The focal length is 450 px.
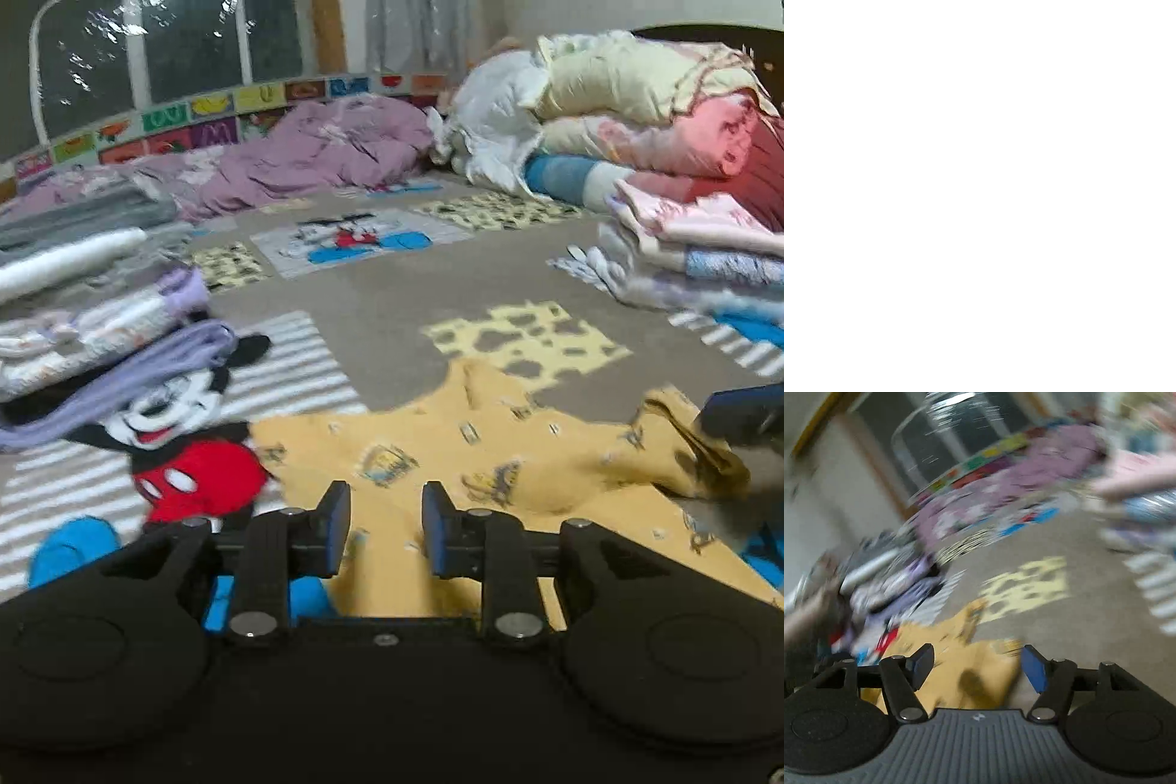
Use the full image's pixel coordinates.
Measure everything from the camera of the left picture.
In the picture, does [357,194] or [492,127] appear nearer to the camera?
[492,127]

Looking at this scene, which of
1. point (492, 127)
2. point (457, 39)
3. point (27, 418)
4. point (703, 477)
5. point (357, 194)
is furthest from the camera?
point (457, 39)

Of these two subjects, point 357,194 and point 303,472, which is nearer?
point 303,472

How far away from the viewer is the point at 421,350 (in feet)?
1.186

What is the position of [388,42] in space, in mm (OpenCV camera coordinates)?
(-9, -1336, 1339)

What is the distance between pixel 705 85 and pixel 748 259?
493 mm

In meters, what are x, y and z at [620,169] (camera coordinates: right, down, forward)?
(0.424, -0.410, 0.680)

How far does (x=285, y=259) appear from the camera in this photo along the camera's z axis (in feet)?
2.090

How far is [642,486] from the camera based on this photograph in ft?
0.665

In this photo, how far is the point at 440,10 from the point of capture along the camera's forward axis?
1.284m

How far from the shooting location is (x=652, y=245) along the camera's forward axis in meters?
0.349

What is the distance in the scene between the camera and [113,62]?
1005mm

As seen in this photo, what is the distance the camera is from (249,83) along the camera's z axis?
125.0 centimetres

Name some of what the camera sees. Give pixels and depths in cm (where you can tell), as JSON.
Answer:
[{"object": "cartoon-patterned bed sheet", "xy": [384, 337], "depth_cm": 38.6}, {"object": "purple blanket", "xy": [323, 144], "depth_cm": 125.9}, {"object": "yellow printed garment", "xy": [505, 457]}]

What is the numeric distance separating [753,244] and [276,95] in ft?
5.054

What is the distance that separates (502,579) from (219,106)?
1.669 meters

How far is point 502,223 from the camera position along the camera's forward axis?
0.702 m

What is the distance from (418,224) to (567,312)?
1.367 ft
